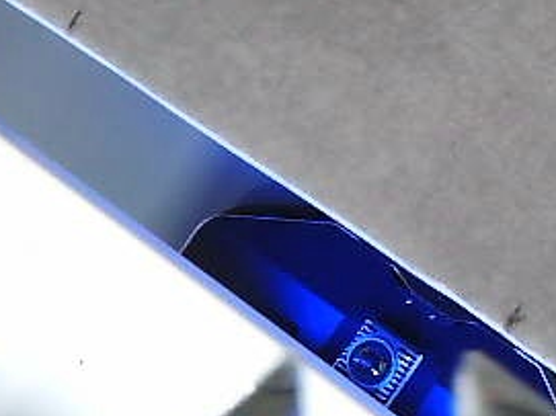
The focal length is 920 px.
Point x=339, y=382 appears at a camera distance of 36.1 cm.
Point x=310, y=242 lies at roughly 105.1 cm from the camera.
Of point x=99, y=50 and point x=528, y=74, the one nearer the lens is point x=528, y=74.
